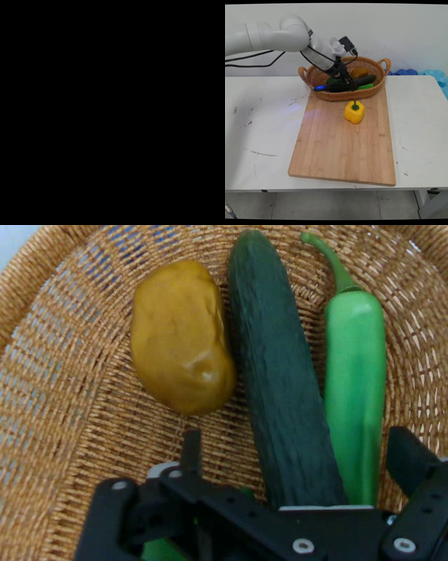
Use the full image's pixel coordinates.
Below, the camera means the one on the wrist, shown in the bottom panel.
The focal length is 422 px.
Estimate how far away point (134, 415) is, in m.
0.279
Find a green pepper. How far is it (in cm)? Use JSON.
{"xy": [356, 386], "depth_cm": 22.4}
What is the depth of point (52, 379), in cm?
27.4
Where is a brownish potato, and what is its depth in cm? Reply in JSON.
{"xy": [183, 336], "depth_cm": 23.7}
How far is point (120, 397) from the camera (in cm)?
28.1
